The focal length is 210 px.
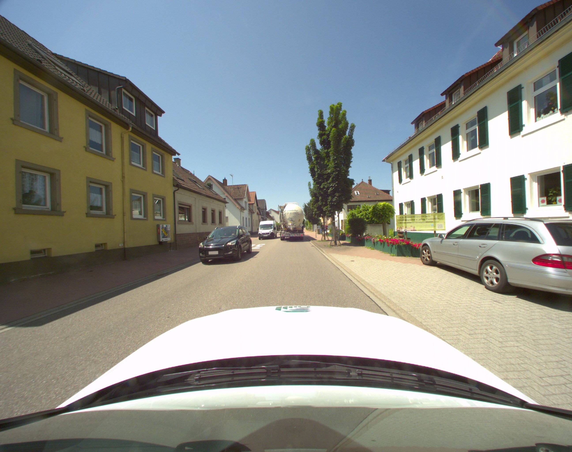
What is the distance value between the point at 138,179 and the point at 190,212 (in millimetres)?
6129

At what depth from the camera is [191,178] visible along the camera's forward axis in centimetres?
2195

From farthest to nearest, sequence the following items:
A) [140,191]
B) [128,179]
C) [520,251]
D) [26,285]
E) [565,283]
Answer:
[140,191] → [128,179] → [26,285] → [520,251] → [565,283]

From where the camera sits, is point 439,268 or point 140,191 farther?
point 140,191

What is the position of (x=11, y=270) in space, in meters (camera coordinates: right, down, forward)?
(-8.14, 1.33, 6.25)

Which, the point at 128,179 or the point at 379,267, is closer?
the point at 379,267

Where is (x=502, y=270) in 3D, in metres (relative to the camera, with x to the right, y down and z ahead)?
(4.01, 0.86, 4.04)

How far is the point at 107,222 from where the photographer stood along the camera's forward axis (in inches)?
380

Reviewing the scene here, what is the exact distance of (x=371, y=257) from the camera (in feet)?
29.7

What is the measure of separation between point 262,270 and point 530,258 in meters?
6.24

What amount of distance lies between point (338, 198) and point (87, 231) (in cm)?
1225

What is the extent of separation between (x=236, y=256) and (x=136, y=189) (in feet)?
22.1

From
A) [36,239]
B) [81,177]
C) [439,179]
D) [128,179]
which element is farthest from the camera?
[439,179]

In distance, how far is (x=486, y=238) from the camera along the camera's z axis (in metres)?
4.59

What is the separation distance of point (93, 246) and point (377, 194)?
1699 inches

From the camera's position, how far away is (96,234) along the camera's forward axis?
29.6 feet

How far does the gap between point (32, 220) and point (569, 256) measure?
13.0 meters

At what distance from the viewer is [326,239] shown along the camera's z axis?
69.0 feet

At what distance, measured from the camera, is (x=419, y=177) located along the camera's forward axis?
1597 cm

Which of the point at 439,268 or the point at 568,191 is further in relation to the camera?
the point at 568,191

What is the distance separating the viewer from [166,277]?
23.3 ft

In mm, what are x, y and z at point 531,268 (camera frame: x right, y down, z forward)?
(3947, 699, 3500)

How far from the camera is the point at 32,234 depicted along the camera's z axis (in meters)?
6.84
